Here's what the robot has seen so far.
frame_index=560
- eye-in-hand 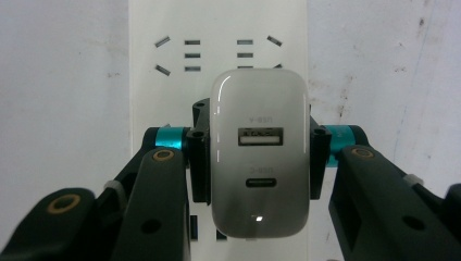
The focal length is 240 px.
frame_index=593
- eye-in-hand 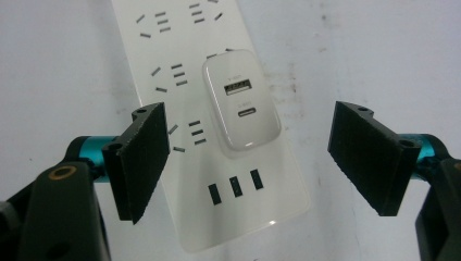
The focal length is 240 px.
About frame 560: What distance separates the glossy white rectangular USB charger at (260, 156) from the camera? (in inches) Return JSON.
{"estimate_in": 2.9}
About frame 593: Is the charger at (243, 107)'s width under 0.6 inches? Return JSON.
{"estimate": false}
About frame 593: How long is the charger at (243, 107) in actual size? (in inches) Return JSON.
{"estimate_in": 1.8}
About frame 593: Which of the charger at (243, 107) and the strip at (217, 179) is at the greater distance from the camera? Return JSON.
{"estimate": "strip"}
